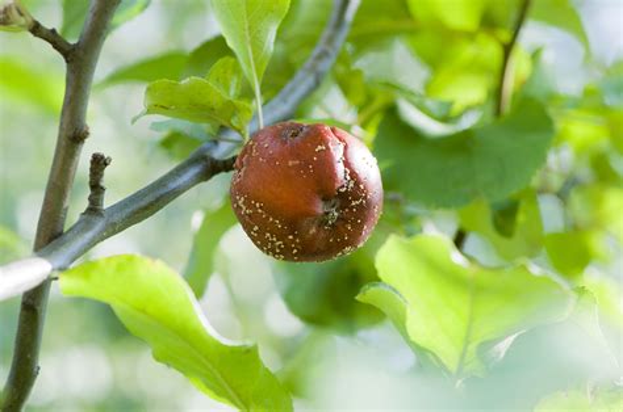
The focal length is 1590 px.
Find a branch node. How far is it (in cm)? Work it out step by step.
Location: (96, 183)
Edge pixels: (93, 213), (100, 154)
Span in pixels = √((100 - 93)² + (213 - 154)²) = 59 px
True span ≈ 2.0 cm
Distance = focal length × true span / span in pixels = 1590 × 2.0 / 59 = 53.9 cm
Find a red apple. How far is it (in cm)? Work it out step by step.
Location: (306, 192)
Edge pixels: (234, 175), (381, 207)
Span in pixels = √((381 - 234)² + (207 - 175)²) = 150 px
True span ≈ 5.4 cm
Distance = focal length × true span / span in pixels = 1590 × 5.4 / 150 = 57.2 cm
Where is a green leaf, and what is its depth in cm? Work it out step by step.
Location: (463, 301)
Edge pixels: (379, 274), (557, 319)
Span in pixels = √((557 - 379)² + (319 - 274)²) = 184 px
True span ≈ 6.3 cm
Distance = focal length × true span / span in pixels = 1590 × 6.3 / 184 = 54.4 cm
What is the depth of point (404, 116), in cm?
78.7
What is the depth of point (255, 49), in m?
0.611
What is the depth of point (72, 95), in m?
0.547
